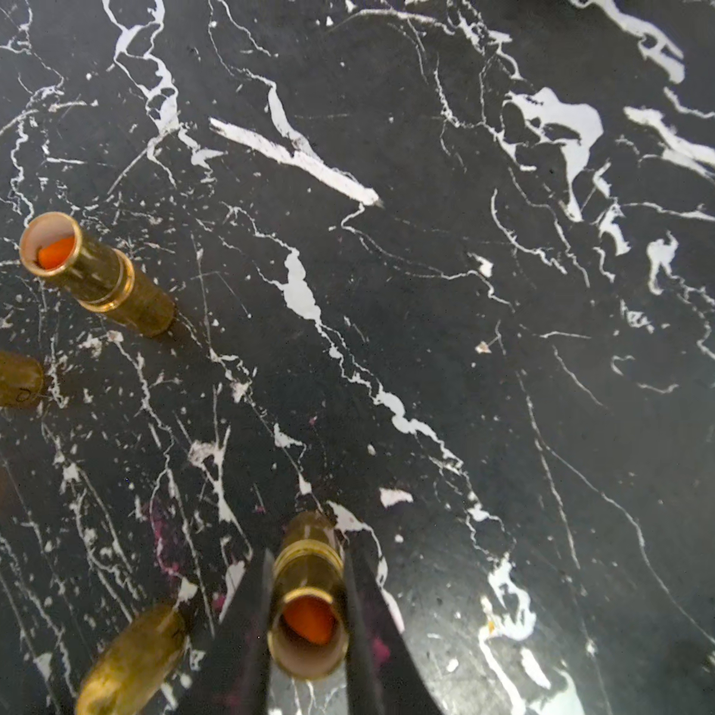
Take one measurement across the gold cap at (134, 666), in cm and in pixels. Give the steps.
True span ≈ 1.9 cm
Opposite edges: (108, 646), (160, 685)
Span in the image = √((160 − 108)² + (685 − 646)²) = 65 px
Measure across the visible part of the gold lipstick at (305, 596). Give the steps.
True span ≈ 1.5 cm
Opposite edges: (272, 596), (344, 596)
Span in the image = 344 − 272 = 72 px
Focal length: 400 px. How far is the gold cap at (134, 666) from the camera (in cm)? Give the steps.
Distance = focal length × true span / span in the image = 400 × 1.9 / 65 = 11.7 cm
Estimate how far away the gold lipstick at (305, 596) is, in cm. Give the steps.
Distance = focal length × true span / span in the image = 400 × 1.5 / 72 = 8.3 cm
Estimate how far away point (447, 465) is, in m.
0.138
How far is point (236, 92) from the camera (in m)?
0.173
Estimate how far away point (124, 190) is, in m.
0.167
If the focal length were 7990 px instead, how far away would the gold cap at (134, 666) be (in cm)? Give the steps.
Distance = focal length × true span / span in the image = 7990 × 1.9 / 65 = 233.6 cm
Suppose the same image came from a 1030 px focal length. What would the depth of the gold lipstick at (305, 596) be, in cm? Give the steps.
Distance = focal length × true span / span in the image = 1030 × 1.5 / 72 = 21.5 cm
